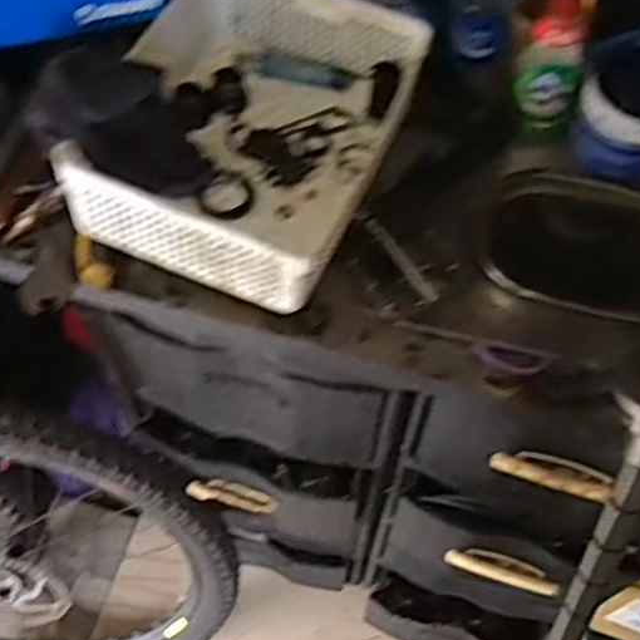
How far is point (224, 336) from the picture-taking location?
0.774 meters

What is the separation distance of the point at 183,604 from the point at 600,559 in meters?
0.872

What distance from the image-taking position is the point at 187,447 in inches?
41.25

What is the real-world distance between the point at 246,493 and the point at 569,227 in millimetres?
493

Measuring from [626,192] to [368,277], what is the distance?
0.278m

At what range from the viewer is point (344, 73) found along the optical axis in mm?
912

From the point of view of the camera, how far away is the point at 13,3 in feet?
2.580

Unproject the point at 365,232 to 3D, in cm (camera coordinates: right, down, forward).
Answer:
(4.1, -7.2, 78.1)

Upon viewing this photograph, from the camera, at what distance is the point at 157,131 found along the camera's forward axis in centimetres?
77.3

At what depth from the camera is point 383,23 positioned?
33.86 inches

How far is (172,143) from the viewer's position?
0.780m

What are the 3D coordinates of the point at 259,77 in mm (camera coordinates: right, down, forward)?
(-67, -240, 906)

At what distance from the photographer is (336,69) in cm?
91.3

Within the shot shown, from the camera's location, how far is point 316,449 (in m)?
0.922

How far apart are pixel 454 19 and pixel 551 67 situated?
4.26 inches

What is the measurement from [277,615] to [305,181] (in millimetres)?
889

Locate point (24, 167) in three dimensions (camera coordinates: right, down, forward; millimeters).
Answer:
(-289, -138, 807)

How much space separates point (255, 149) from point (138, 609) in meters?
0.813
